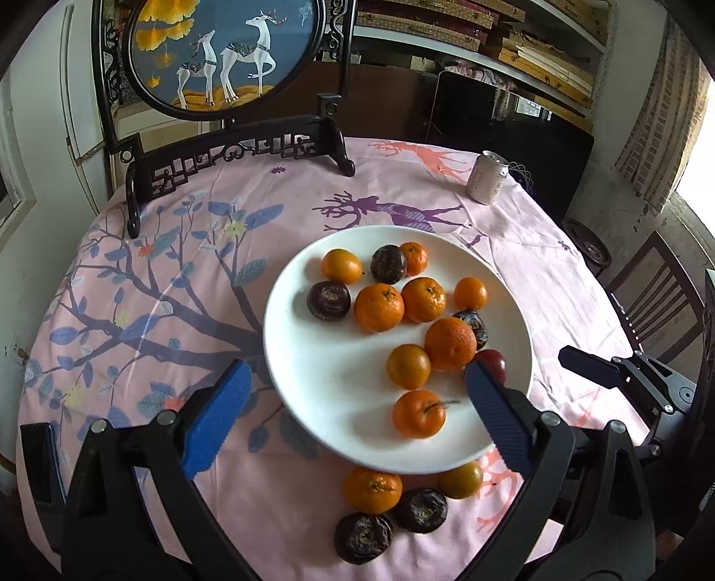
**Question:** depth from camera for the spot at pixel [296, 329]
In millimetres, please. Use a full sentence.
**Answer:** The spot at pixel [296, 329] appears at a camera distance of 238 mm.

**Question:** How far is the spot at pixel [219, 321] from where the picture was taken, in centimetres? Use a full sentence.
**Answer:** The spot at pixel [219, 321] sits 24.5 cm from the camera.

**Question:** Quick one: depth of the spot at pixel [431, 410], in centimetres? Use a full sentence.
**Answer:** From the lens, the spot at pixel [431, 410] is about 18.0 cm away.

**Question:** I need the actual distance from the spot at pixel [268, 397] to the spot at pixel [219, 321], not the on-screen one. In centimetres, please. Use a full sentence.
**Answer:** The segment joining the spot at pixel [268, 397] and the spot at pixel [219, 321] has a length of 9.3 cm.

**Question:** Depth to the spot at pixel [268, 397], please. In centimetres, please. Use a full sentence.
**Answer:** The camera is separated from the spot at pixel [268, 397] by 20.6 cm.

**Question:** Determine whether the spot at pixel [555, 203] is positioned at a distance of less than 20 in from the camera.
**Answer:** No

